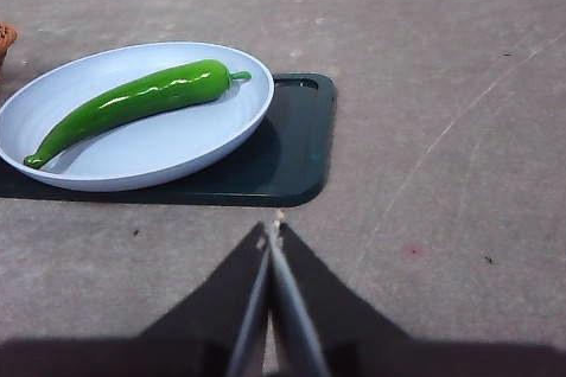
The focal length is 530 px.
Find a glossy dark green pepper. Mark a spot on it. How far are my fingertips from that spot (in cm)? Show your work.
Where the fingertips would meet: pixel (274, 261), depth ≈ 12.3 cm
Glossy dark green pepper: pixel (138, 100), depth ≈ 39.2 cm
Forward = object depth − fingertip depth = 39.2 − 12.3 = 26.9 cm
Right of the fingertips ≈ -9.8 cm
Down from the fingertips ≈ -5.4 cm
Distance = √(forward² + right² + down²) = √(26.9² + (-9.8)² + (-5.4)²) = 29.1 cm
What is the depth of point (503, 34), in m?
0.492
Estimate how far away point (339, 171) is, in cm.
34.7
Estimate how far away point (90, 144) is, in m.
0.384
